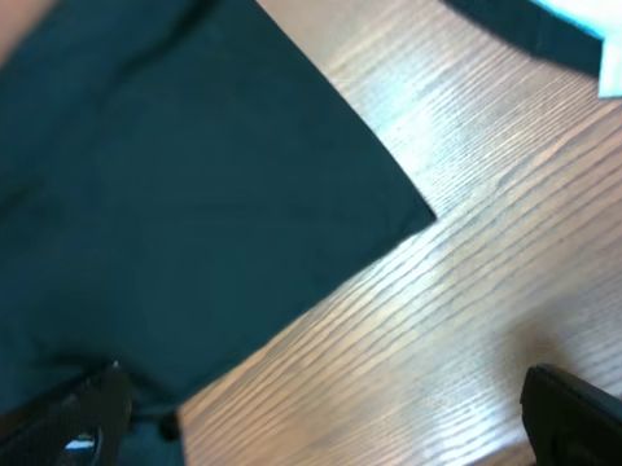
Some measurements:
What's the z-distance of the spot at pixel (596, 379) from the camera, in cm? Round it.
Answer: 30cm
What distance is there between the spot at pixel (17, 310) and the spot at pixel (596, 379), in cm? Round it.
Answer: 60cm
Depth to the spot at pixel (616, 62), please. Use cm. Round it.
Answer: 28cm
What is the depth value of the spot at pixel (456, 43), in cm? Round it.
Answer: 32cm
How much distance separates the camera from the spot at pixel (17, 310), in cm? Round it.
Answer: 51cm
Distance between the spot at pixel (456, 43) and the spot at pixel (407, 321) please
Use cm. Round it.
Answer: 23cm
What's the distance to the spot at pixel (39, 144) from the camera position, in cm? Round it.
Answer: 48cm
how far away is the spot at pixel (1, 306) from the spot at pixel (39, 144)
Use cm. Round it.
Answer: 21cm
